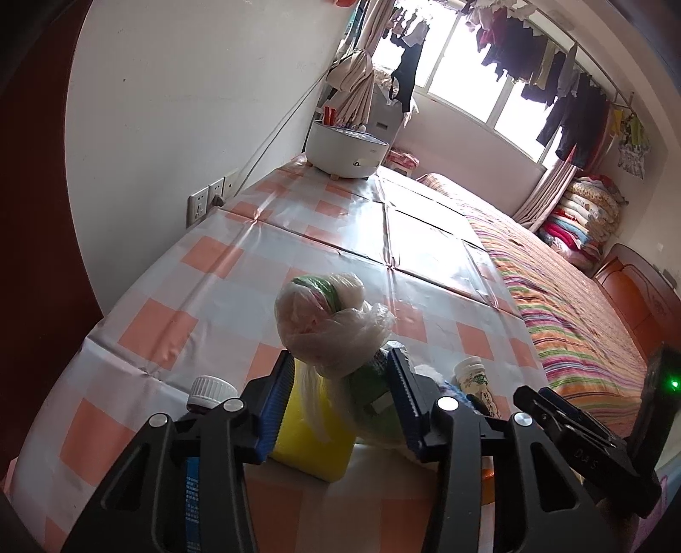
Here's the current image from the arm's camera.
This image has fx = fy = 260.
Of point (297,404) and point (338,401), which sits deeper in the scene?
point (297,404)

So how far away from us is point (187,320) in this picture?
approximately 0.193 meters

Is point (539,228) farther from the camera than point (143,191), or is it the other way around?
point (539,228)

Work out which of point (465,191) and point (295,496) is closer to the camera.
point (295,496)

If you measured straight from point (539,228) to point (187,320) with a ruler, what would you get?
approximately 3.167 meters

